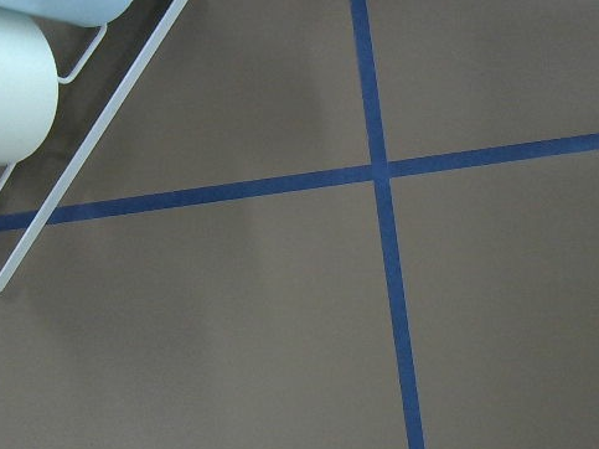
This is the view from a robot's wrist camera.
What depth does the camera see point x=207, y=154 at in mm? Number only.
358
the depth at point x=324, y=41 in mm? Number only.
354
i need the depth for point x=248, y=275
Report lengths in mm. Number only.
356
